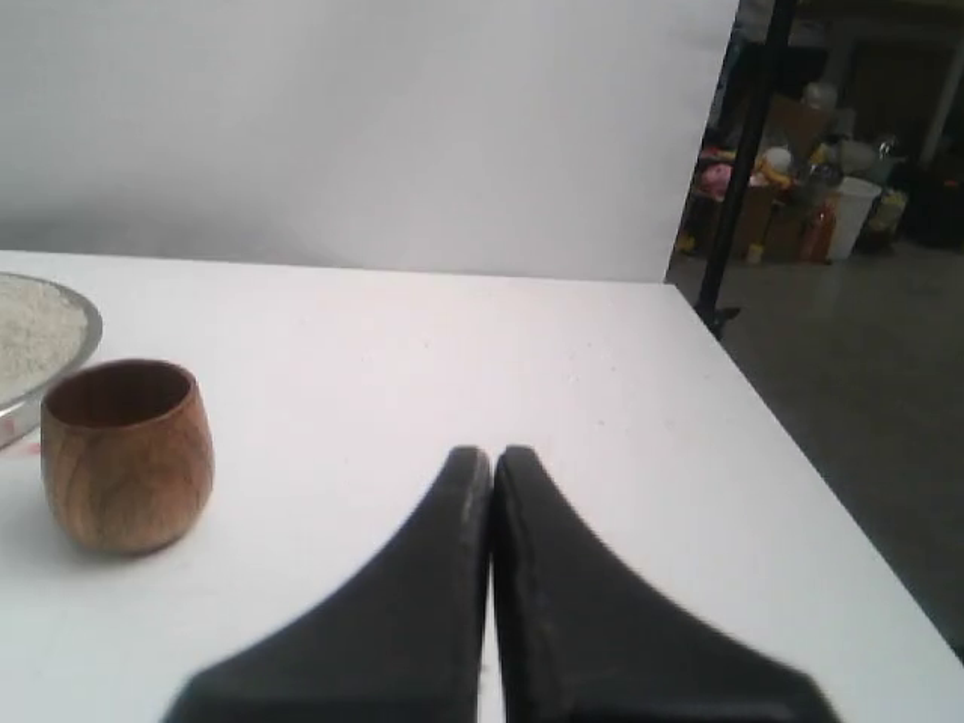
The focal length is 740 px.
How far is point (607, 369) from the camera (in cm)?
57.5
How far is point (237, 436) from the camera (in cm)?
45.6
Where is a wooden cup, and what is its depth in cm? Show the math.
Location: (128, 454)
Opposite edges: (127, 359), (127, 555)
Size in the image = 555 - 359 = 196 px
Real size ≈ 9.4 cm
Depth = focal length · real size / size in the image = 740 · 9.4 / 196 = 35.5 cm
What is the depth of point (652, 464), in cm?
47.1
